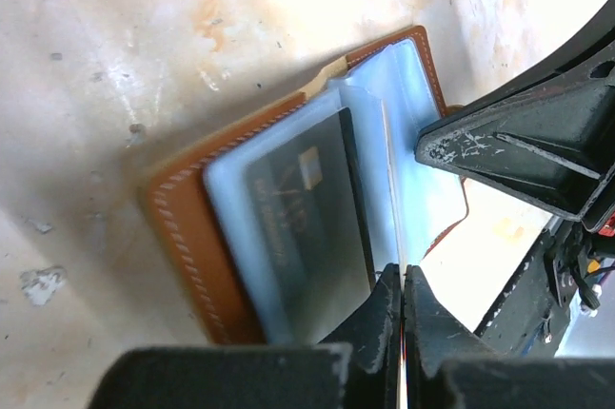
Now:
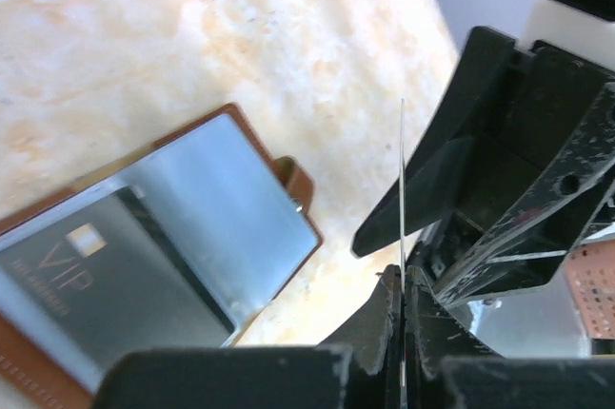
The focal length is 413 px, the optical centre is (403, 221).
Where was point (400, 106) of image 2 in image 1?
hidden
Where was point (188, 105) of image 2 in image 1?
[380, 15]
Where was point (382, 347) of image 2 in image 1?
on the gripper
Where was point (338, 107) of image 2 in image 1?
[514, 55]
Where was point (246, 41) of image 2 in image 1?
out of view
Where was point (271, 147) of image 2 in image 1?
[445, 91]
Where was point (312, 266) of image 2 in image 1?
[450, 238]
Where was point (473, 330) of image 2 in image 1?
[564, 335]
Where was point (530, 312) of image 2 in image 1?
[613, 324]
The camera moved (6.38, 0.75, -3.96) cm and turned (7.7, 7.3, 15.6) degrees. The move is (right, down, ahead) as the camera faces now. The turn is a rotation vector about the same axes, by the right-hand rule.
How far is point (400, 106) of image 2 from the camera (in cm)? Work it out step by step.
Same point in image 1: hidden, so can't triangulate
Depth by eye ~ 41.8 cm
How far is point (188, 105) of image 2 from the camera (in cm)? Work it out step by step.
Same point in image 1: (380, 15)
Lens distortion: small
Corrected for the turn = (380, 15) rotated by (-7.7, -7.3, -15.6) degrees = (284, 96)
Parallax in x = 284 - 188 = 96 px
Pixels from centre = 284 - 403 = -119 px
Depth = (focal length * move right - pixels from centre * move ahead) / parallax = (413 * 6.38 - (-119) * (-3.96)) / 96 = (2634.94 - 471.24) / 96 = 2163.7 / 96 = 22.5 cm
